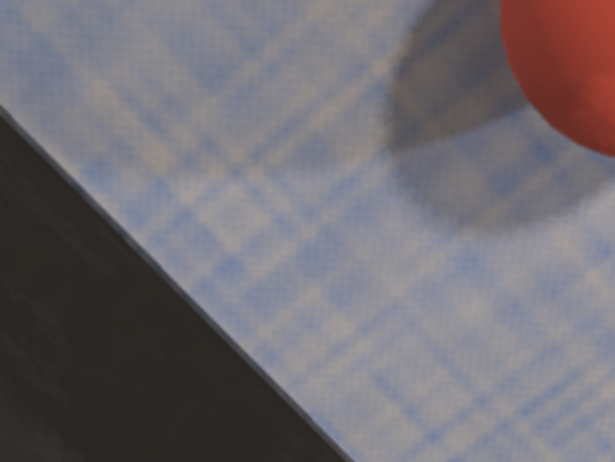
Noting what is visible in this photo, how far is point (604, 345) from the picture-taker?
0.678 ft

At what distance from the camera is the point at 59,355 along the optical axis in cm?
38.5

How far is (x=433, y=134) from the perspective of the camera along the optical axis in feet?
0.64

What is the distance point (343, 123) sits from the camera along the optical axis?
0.633 ft

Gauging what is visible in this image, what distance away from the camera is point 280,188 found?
197 millimetres

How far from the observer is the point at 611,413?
21.1 cm

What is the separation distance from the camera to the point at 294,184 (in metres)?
0.20

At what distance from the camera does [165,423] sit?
413 mm
